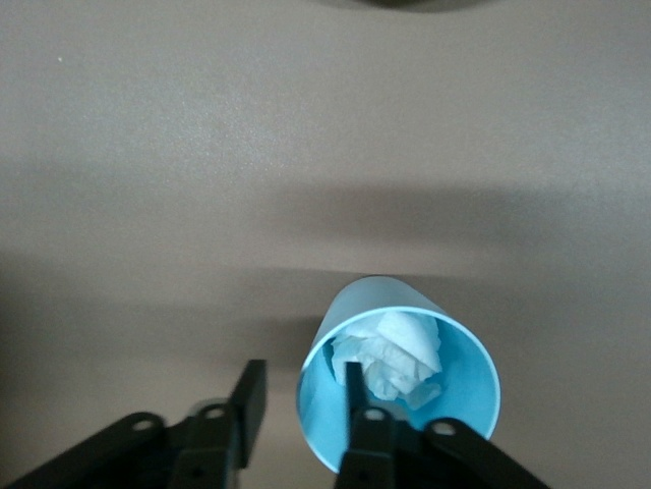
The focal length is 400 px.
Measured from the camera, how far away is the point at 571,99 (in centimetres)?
20.4

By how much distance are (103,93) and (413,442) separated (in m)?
0.220

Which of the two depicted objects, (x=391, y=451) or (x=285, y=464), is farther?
(x=285, y=464)

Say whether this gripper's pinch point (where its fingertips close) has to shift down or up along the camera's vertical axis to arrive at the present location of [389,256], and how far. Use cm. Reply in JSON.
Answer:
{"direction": "up", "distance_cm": 5.8}

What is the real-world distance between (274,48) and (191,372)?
189 mm

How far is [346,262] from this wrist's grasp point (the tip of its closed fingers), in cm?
8.2

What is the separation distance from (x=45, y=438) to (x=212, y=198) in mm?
190

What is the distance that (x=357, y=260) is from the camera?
0.728 feet

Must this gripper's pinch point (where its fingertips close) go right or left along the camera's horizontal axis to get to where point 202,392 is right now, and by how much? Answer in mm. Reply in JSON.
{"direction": "left", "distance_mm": 66}

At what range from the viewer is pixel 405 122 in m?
0.207

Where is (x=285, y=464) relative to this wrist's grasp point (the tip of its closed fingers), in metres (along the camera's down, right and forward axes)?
(0.074, -0.017, 0.084)

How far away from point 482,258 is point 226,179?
14.8 cm

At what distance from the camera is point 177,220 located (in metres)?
0.219

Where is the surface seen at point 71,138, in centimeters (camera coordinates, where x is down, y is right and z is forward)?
(-6.0, -13.9, 21.1)

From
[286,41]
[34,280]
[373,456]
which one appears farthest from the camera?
[34,280]

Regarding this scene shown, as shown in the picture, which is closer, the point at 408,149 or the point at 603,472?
the point at 408,149

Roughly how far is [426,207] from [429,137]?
0.037 m

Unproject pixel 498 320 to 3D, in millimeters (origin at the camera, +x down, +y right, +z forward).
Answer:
(41, 99, 227)

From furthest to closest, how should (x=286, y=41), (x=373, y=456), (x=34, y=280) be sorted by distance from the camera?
(x=34, y=280) > (x=286, y=41) > (x=373, y=456)

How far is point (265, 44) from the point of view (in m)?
0.201

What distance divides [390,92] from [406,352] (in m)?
0.133

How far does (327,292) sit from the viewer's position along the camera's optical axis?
22.6 cm

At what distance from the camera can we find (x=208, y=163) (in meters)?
0.213

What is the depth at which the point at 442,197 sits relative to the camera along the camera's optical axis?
21.5 centimetres

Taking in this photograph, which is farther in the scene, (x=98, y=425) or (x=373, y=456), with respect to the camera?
(x=98, y=425)

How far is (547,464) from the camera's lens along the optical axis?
24.5cm

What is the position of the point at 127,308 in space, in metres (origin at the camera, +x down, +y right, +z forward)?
(0.035, -0.118, 0.230)
